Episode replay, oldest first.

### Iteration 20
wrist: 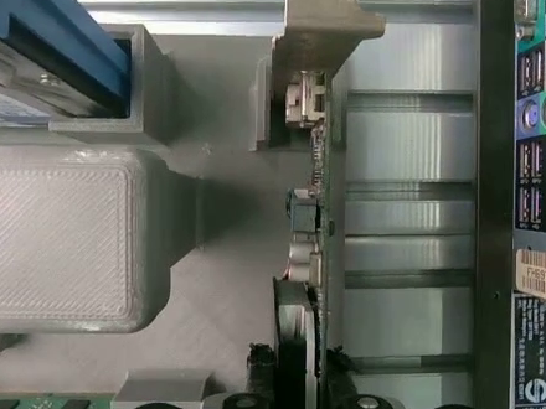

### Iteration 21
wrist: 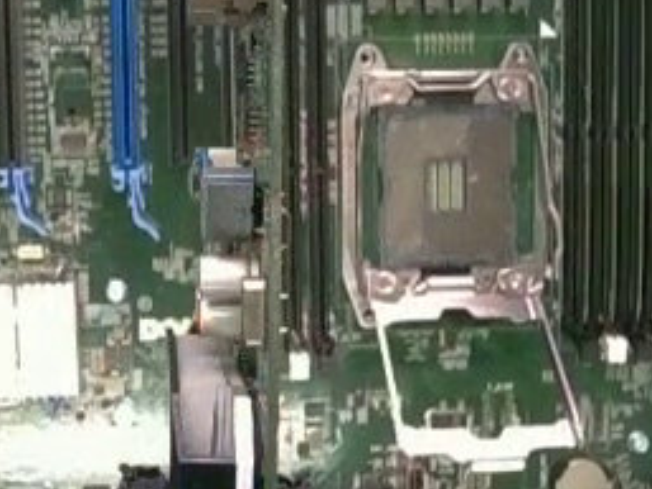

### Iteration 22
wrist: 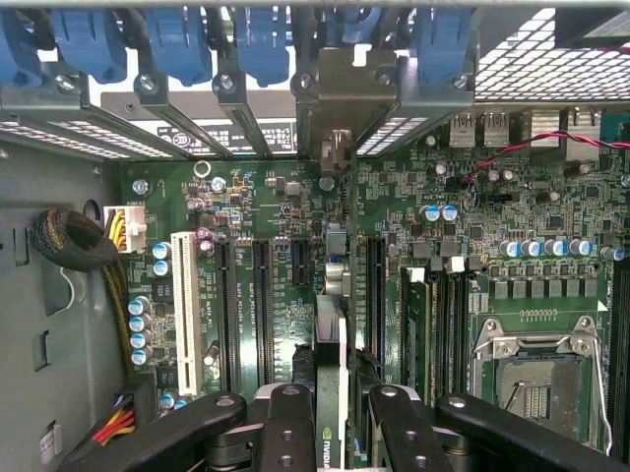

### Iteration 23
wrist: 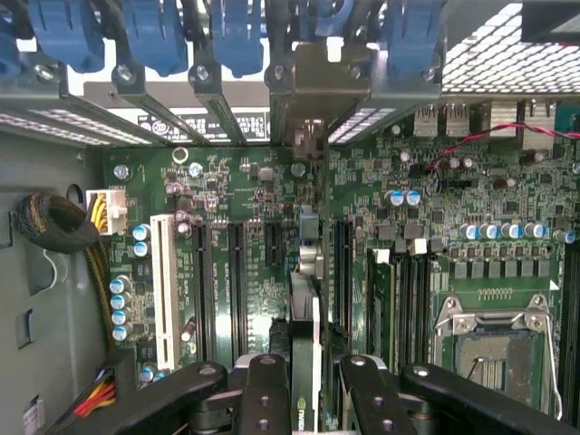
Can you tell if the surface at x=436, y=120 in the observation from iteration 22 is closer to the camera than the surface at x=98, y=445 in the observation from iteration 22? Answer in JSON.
{"answer": true}
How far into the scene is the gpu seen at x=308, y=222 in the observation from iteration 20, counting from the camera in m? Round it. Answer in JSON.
{"answer_m": 0.15}
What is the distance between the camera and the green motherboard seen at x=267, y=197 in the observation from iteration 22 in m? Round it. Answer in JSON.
{"answer_m": 0.21}
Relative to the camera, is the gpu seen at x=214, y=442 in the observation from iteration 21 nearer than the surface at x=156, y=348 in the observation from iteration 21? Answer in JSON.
{"answer": true}
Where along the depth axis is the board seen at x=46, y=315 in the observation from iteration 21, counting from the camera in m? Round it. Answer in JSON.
{"answer_m": 0.35}
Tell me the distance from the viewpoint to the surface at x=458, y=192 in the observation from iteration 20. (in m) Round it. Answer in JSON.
{"answer_m": 0.22}
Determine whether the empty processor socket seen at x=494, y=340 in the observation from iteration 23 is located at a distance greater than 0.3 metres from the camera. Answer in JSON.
{"answer": false}
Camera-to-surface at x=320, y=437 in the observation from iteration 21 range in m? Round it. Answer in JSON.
{"answer_m": 0.38}
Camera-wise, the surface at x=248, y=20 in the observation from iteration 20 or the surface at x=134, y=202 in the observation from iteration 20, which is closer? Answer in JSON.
{"answer": "surface at x=134, y=202 in the observation from iteration 20"}
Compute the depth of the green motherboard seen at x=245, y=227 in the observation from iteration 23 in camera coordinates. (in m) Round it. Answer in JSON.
{"answer_m": 0.21}
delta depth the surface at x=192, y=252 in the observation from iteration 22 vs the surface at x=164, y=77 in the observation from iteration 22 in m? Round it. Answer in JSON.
{"answer_m": 0.10}
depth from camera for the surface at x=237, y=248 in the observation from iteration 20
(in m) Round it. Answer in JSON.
{"answer_m": 0.21}
